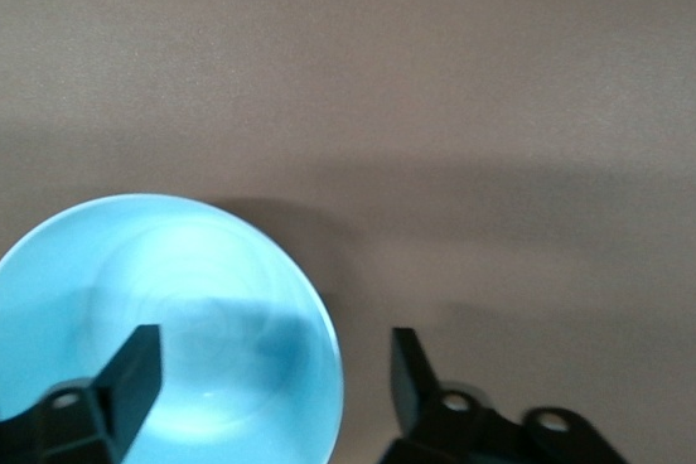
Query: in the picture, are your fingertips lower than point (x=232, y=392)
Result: No.
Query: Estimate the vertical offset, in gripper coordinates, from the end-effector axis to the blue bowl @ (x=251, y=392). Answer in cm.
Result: Down 3.3 centimetres.
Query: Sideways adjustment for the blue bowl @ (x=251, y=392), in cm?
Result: Left 1.3 centimetres.
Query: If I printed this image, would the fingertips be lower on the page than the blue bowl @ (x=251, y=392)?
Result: No.
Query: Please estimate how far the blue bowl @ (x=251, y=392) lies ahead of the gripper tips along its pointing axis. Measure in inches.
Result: 1.1 inches.
